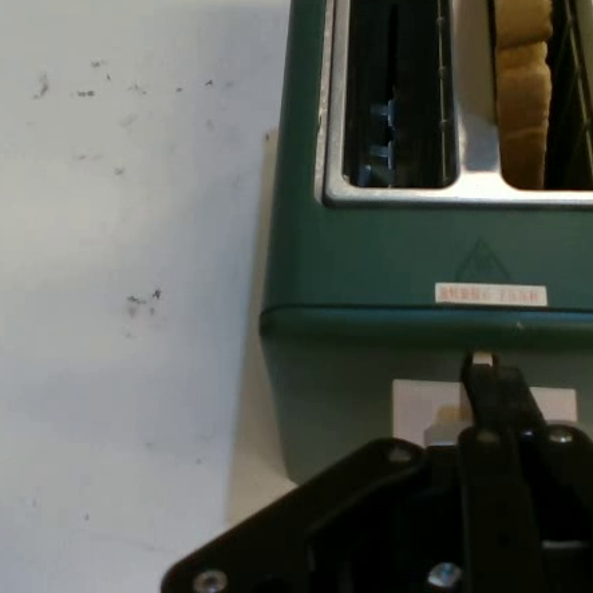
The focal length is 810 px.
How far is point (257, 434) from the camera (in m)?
0.377
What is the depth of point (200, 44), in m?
0.509
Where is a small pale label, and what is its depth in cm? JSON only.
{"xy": [449, 292], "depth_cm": 22.1}
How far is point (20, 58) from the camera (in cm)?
50.7
